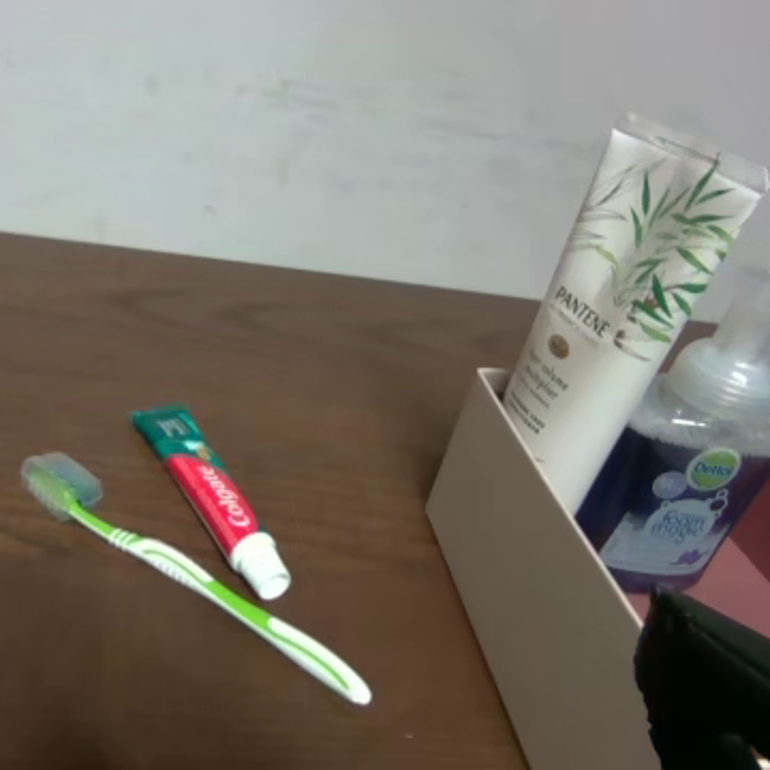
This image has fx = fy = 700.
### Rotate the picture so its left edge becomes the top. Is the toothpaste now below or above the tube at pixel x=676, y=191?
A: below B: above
B

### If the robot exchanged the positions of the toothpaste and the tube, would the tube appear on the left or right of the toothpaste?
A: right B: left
B

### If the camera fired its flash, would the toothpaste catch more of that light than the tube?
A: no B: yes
A

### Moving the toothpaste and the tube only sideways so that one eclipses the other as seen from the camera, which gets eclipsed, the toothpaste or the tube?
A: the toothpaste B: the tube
A

